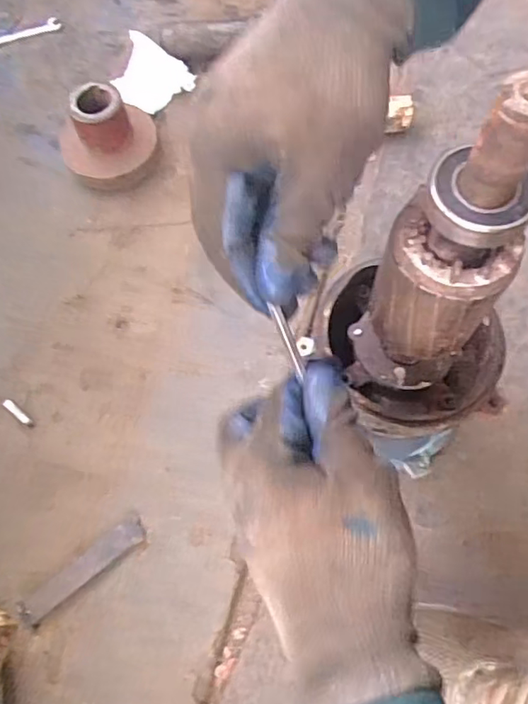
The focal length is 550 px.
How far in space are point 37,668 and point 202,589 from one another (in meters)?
0.16

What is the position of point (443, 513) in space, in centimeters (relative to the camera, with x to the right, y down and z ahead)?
(16.8, 15.1, 51.8)

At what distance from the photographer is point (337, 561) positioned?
230mm

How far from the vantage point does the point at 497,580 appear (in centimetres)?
49.5

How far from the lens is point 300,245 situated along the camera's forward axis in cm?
26.1

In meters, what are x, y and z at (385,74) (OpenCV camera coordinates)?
(0.053, -0.121, 0.242)

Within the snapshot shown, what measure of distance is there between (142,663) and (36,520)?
0.17 metres

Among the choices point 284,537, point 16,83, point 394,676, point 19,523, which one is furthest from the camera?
point 16,83

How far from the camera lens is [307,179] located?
246 millimetres

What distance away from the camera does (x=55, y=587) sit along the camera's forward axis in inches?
19.82

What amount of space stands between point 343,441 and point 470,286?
0.10m

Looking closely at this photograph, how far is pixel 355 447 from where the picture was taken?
0.27 meters

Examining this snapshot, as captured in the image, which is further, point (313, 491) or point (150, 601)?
point (150, 601)

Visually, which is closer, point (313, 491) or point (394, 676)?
point (394, 676)

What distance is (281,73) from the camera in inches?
9.07

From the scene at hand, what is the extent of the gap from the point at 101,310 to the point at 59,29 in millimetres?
454

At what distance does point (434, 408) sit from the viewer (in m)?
0.41

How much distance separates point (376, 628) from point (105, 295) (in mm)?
497

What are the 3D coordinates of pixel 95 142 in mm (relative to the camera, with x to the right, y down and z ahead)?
(-190, -236, 626)

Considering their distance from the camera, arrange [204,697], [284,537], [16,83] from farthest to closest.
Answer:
[16,83]
[204,697]
[284,537]

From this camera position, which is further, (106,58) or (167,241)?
(106,58)

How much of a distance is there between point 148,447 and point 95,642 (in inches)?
6.93

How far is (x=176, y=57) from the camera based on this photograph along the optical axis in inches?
28.13
